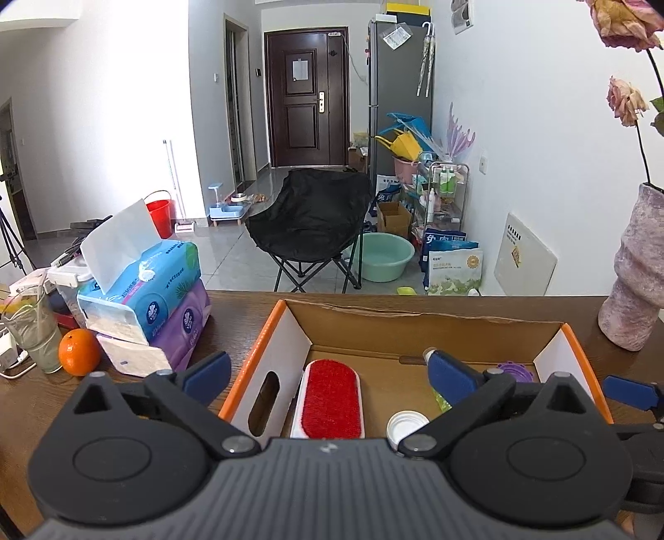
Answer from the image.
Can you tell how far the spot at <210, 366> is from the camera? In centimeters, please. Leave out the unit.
11.5
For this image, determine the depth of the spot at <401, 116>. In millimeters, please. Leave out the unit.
2184
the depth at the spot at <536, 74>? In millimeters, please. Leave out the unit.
818
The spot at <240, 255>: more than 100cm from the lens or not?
Yes
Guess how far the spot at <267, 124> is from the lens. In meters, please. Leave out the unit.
4.101
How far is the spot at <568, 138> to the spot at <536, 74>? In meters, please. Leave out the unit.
0.346
